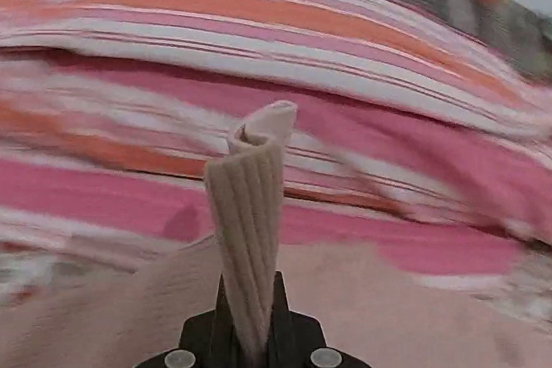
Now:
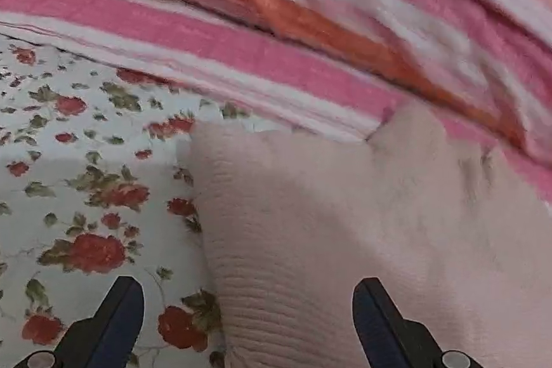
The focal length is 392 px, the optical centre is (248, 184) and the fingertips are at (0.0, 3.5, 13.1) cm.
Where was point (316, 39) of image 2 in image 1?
[158, 168]
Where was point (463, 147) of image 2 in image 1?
[305, 253]
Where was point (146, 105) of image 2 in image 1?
[10, 275]
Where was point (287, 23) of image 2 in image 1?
[127, 160]
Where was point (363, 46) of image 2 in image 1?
[195, 166]
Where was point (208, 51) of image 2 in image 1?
[70, 208]
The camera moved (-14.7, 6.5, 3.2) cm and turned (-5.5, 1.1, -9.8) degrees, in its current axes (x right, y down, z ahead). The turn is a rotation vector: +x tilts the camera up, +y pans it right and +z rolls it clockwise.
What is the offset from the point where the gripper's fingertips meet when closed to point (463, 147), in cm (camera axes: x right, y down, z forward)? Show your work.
In image 1: (305, 253)
Lens distortion: too large to triangulate
Estimated depth ≈ 29.9 cm
Right of the camera ≈ 18.4 cm
Down from the camera ≈ -3.2 cm
From the fingertips = (right, down, depth) - fingertips = (18.4, -3.2, 29.9) - (0.0, 3.5, 13.1) = (18.4, -6.7, 16.8) cm
If I closed now, would that point be between the fingertips? no
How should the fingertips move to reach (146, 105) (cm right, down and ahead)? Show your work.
In image 1: (10, 275)
Lens distortion: too large to triangulate
Estimated depth ≈ 24.1 cm
Right of the camera ≈ -6.6 cm
Down from the camera ≈ -5.1 cm
From the fingertips = (right, down, depth) - fingertips = (-6.6, -5.1, 24.1) - (0.0, 3.5, 13.1) = (-6.6, -8.6, 11.0) cm
If I closed now, would that point be between the fingertips? no
